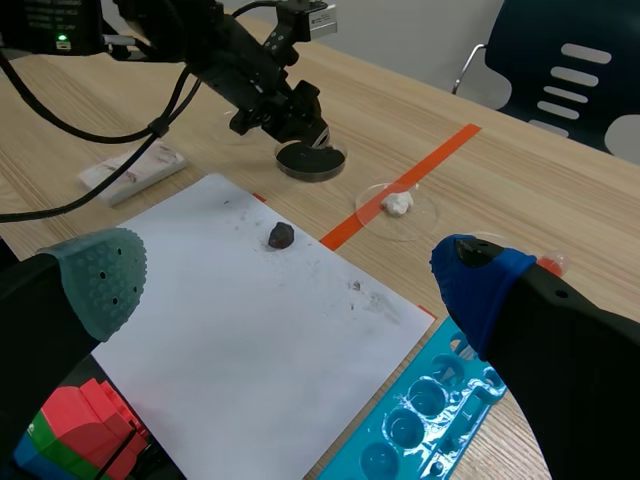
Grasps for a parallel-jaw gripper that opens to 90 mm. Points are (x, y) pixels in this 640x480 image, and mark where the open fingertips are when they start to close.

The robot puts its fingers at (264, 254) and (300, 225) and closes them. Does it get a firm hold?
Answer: Yes

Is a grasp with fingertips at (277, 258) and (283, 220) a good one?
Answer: Yes

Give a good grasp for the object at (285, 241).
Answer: [[257, 240], [303, 237]]

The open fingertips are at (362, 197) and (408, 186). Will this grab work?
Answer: No

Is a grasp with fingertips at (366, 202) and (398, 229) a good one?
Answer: No

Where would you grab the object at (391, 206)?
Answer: [[372, 201], [420, 211]]

